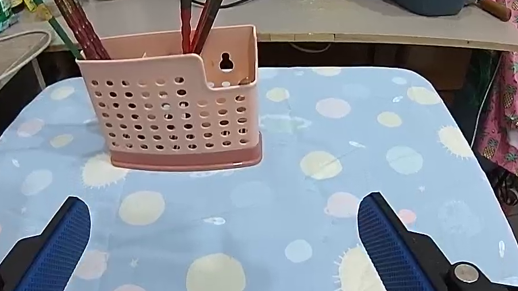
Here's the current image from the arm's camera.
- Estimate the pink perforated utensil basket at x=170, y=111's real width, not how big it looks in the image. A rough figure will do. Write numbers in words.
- eighteen centimetres
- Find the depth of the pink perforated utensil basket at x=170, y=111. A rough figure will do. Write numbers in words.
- thirty-seven centimetres
